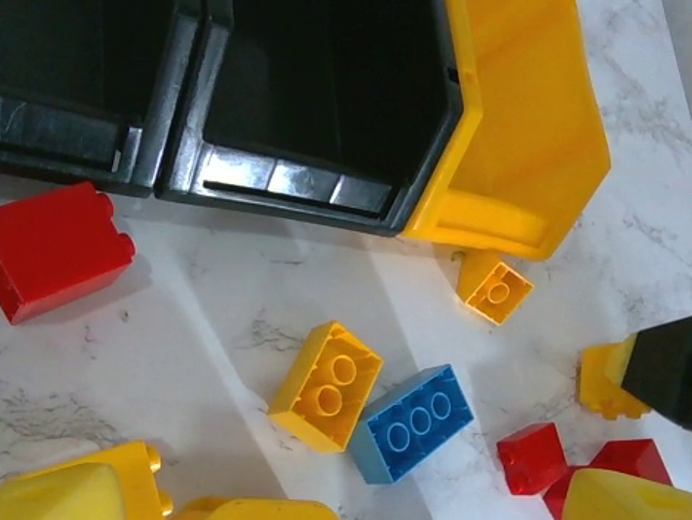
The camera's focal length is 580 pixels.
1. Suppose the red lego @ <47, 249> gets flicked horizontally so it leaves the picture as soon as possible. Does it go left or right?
Left
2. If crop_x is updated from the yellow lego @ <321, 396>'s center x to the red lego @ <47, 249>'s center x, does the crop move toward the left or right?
Left
